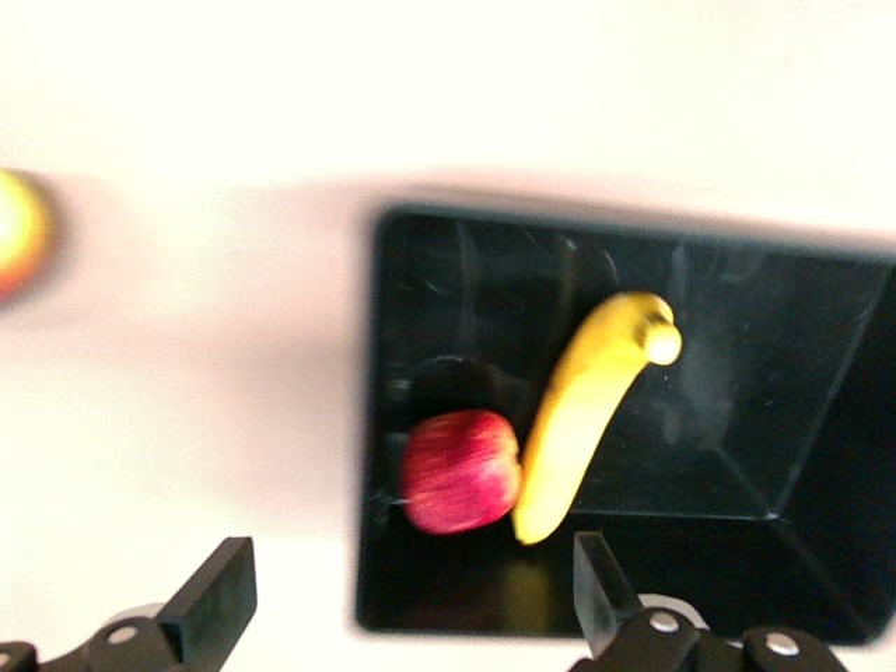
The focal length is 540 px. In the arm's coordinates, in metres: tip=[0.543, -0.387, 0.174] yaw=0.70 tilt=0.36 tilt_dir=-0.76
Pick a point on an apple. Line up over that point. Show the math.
Apple: at (462, 454)
Where the gripper would land: (421, 313)
Gap right in the image ≈ 0.021 m
Gap up in the image ≈ -0.066 m
Image right, in the arm's axes = (cos(yaw), sin(yaw)) = (cos(0.70), sin(0.70)) = (0.765, 0.644)
Image up, in the arm's axes = (-sin(yaw), cos(yaw)) = (-0.644, 0.765)
Move = gap right · image right + gap up · image up = 0.021 · (0.765, 0.644) + (-0.066) · (-0.644, 0.765) = (0.059, -0.037) m
New position = tip + move = (0.543, -0.387) + (0.059, -0.037) = (0.602, -0.424) m
Length of the move = √(0.059² + (-0.037)²) = 0.070 m
Already lined up (within 0.02 m)? 0.070 ≥ 0.02, so no
